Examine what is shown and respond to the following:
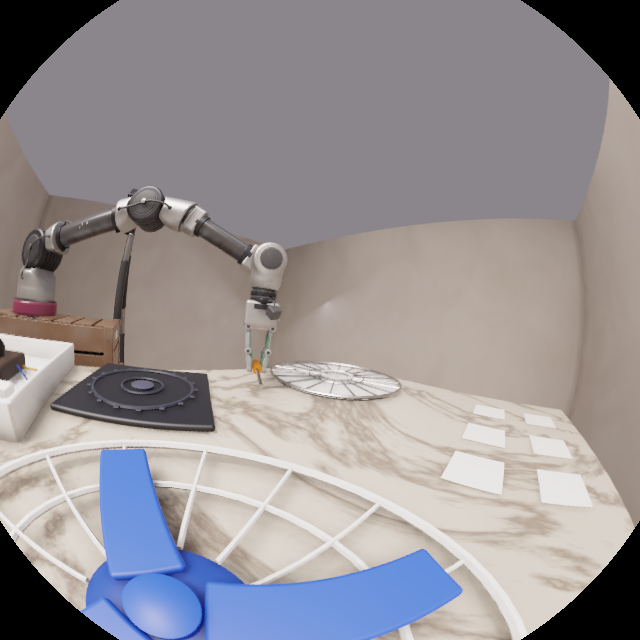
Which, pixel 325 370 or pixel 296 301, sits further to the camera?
pixel 296 301

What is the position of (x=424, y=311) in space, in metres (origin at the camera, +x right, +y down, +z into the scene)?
(0.668, -0.054, 1.352)

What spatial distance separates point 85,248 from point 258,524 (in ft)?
7.178

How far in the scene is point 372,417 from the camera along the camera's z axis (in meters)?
0.430

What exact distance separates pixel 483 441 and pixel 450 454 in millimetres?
92

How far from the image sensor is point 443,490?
19.0cm

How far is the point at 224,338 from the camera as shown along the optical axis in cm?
210.7

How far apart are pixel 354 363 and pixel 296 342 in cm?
70.5

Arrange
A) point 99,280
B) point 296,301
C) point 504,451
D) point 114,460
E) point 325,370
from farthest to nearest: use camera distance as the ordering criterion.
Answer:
point 296,301, point 99,280, point 325,370, point 504,451, point 114,460

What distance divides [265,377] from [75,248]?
6.488 feet

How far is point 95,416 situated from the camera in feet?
0.619

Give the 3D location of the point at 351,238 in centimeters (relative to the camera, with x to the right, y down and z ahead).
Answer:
(26.5, -68.7, 182.3)

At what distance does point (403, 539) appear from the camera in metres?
0.125

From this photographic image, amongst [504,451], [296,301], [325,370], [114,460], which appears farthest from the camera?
[296,301]

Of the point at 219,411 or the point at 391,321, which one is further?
the point at 391,321

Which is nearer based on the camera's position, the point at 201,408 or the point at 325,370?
the point at 201,408

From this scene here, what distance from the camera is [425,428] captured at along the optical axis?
1.237 feet

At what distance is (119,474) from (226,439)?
17.7 cm

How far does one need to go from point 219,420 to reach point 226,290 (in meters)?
1.960

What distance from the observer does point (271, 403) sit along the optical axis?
0.447 m

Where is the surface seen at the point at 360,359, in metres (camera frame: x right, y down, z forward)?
(0.303, 0.295, 1.666)

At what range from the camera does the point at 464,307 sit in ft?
3.828

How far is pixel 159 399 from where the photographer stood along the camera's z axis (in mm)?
312
